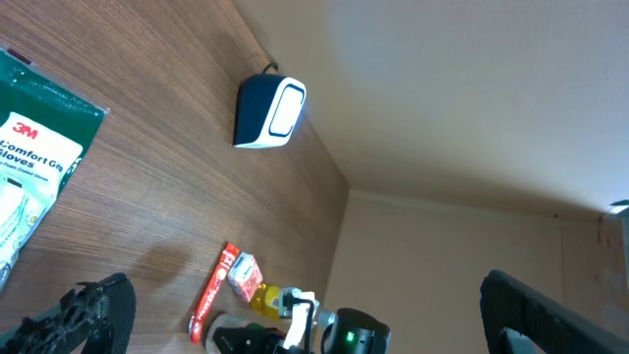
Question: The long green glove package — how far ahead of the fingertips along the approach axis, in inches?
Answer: 7.3in

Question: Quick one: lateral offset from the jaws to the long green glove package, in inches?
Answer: 8.7in left

